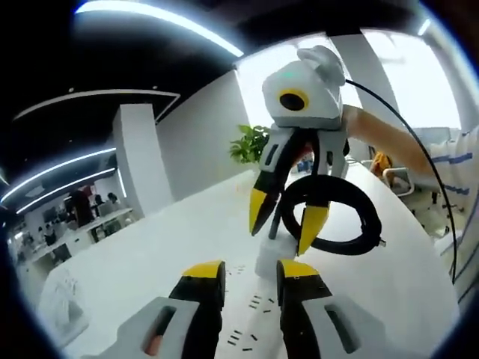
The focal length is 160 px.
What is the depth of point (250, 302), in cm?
15.9
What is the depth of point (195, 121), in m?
2.79
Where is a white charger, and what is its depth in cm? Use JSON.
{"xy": [268, 258], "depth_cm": 15.6}
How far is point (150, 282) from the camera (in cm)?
22.4
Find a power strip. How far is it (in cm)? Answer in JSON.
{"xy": [251, 318], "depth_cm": 13.2}
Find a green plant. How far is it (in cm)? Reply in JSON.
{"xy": [251, 142], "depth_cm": 91.1}
